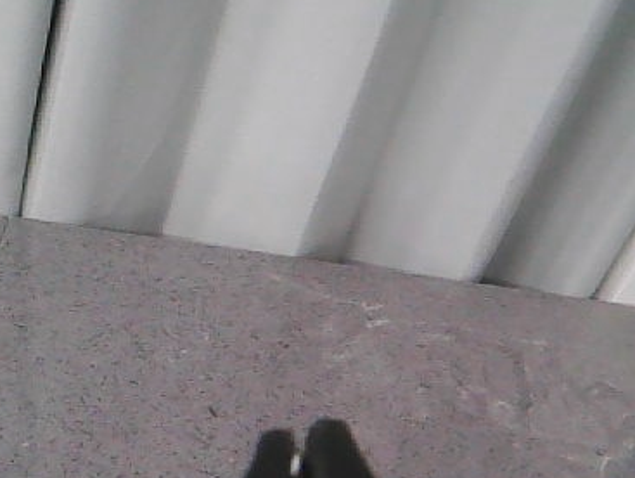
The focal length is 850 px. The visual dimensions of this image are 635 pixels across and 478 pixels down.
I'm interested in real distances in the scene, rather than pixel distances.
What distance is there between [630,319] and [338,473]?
77.9cm

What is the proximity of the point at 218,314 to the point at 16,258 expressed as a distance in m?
0.161

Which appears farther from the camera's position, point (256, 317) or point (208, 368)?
point (256, 317)

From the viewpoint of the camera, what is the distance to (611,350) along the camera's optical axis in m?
0.767

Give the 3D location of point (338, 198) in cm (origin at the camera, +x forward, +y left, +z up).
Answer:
(74.1, -1.8, 3.5)

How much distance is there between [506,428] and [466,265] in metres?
0.187

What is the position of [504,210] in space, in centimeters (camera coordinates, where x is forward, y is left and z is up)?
(76.1, -16.6, 2.5)

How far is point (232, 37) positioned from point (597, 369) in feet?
1.363

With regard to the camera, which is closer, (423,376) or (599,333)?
(423,376)

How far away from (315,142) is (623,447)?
34.0 centimetres

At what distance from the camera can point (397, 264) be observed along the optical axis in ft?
2.648

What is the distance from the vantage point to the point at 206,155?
0.725 meters

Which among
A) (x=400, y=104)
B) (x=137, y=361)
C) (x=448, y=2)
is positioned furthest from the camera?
(x=400, y=104)

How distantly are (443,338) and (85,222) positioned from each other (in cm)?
31.8

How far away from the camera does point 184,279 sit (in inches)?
27.09

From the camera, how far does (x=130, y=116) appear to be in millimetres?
671

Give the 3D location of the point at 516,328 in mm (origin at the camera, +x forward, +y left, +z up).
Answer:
(759, -176, -79)

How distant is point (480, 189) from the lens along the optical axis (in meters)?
0.750

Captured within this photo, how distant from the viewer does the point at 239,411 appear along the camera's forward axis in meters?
0.591

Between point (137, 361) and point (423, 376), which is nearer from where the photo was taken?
point (137, 361)

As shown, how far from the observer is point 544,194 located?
792mm

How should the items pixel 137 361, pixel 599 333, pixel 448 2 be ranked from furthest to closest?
pixel 599 333 → pixel 448 2 → pixel 137 361

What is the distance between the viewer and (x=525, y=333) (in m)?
0.755
